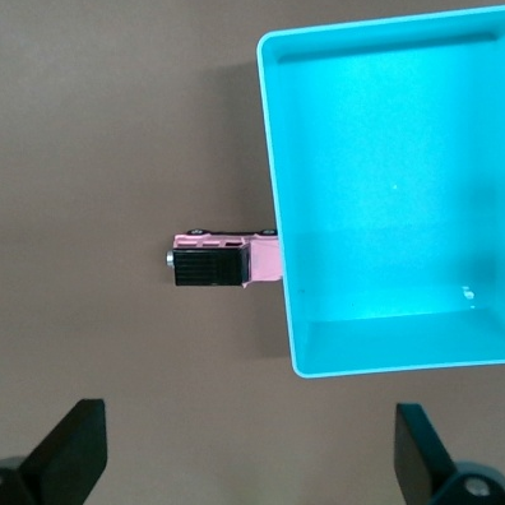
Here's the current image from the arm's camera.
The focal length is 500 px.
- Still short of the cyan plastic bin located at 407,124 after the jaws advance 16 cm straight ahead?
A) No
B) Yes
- B
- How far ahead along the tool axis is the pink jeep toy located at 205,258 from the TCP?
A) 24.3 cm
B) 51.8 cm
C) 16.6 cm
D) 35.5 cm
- D
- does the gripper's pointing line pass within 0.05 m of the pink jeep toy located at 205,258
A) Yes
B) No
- B
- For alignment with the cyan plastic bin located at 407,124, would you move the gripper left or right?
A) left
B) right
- B
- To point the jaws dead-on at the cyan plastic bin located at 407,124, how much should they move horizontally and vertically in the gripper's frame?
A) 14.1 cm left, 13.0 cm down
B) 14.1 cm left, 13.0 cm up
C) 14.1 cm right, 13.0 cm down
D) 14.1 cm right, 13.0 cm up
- D
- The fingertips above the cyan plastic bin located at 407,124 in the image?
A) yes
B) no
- B
